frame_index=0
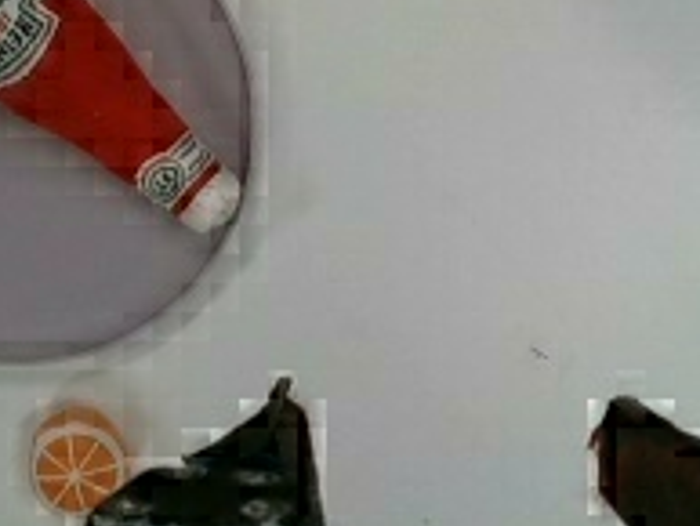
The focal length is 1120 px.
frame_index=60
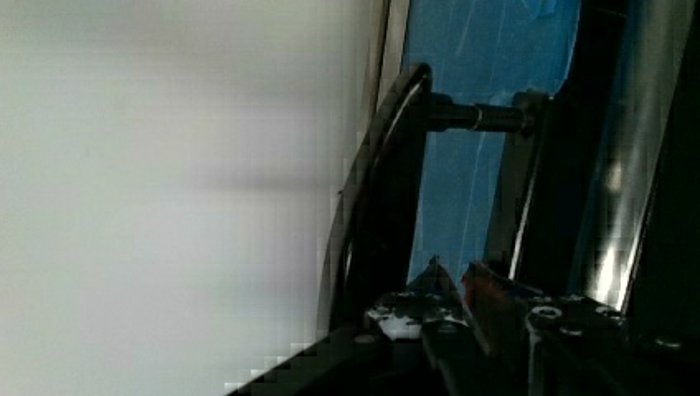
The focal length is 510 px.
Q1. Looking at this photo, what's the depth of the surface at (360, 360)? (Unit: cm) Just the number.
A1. 10.2

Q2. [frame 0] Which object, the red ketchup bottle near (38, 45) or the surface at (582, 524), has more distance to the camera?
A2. surface at (582, 524)

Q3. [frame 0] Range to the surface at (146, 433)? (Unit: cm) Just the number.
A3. 48.4

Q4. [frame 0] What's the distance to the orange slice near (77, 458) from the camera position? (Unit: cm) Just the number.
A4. 48.6

